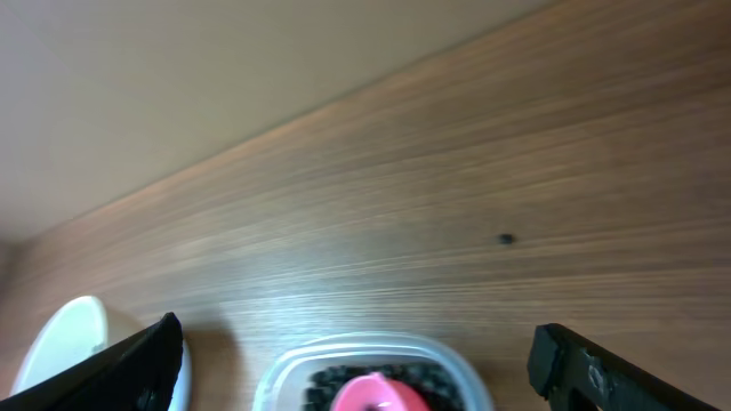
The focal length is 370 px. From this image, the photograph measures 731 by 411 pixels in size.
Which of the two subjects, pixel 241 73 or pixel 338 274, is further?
pixel 241 73

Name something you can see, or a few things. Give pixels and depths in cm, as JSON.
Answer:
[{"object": "tub", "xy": [299, 362], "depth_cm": 26.3}]

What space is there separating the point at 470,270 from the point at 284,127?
0.32 metres

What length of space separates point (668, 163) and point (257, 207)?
1.312 feet

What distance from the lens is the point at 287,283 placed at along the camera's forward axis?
38.6cm

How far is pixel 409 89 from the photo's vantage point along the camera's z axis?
39.8cm

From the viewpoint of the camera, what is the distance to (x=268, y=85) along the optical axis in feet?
1.46

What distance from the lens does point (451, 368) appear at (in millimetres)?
198

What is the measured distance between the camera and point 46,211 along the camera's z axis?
0.75 metres

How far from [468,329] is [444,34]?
0.29 meters

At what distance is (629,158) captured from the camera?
0.843ft

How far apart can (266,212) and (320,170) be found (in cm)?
8.6

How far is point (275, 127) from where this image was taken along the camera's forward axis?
1.660 ft

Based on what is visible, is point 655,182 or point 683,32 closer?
point 655,182

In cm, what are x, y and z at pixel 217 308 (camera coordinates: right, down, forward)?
(-16.8, 12.2, 43.0)

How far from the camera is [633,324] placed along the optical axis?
22.2 cm

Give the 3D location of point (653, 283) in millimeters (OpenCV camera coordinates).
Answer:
(178, 48, 224)

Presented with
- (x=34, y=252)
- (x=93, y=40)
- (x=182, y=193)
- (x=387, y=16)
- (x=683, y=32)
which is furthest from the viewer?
(x=34, y=252)
